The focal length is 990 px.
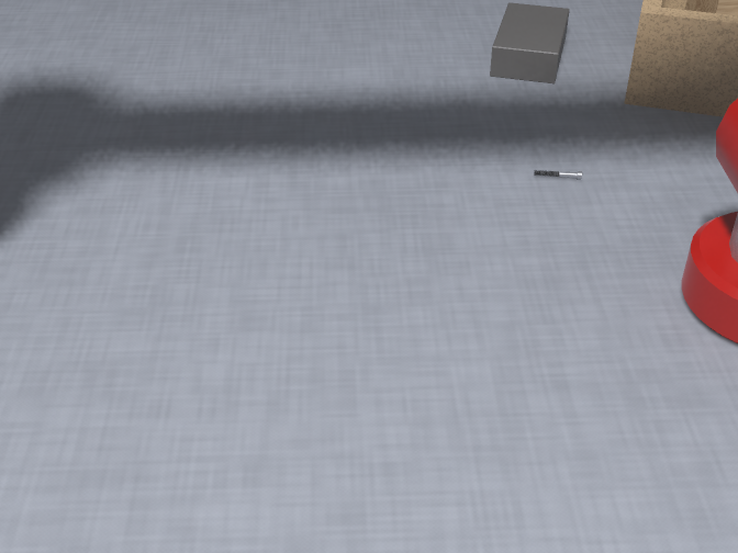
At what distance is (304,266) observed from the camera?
1.999ft

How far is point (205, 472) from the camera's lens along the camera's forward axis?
48.0 cm

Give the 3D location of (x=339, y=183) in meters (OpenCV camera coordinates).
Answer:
(-0.020, -0.064, 0.682)

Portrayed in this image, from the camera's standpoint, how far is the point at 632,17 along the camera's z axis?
90.2cm

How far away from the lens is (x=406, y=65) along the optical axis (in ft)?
2.706

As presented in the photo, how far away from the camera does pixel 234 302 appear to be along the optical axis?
0.582 metres

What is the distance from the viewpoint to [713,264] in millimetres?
554

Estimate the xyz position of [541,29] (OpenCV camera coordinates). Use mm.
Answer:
(143, -205, 818)

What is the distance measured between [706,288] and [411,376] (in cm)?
17.3

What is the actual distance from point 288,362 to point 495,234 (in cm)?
17.4

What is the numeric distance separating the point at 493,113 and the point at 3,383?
0.415 m

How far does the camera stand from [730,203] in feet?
2.179

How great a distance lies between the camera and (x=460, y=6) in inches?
36.26

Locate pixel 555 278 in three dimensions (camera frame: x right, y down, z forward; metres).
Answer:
(0.113, 0.001, 0.600)

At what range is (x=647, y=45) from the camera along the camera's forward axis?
740 mm

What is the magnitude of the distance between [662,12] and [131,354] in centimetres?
45.7
